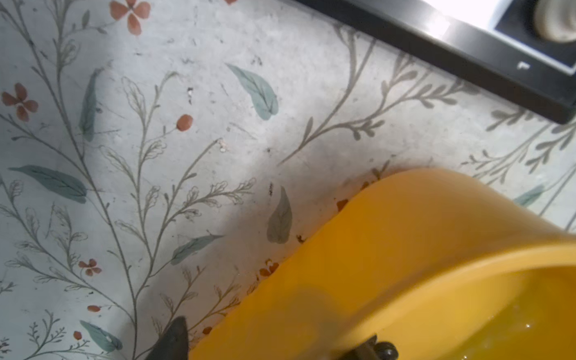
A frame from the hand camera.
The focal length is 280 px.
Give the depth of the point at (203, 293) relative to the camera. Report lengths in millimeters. It's 160 mm away.
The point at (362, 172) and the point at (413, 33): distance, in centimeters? Around 5.7 cm, point to point.
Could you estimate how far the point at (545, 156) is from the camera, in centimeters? Estimated at 13.4 cm.
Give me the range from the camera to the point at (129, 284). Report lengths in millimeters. That's 153 mm.
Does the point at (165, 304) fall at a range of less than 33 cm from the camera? yes
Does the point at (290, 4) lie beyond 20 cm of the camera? no
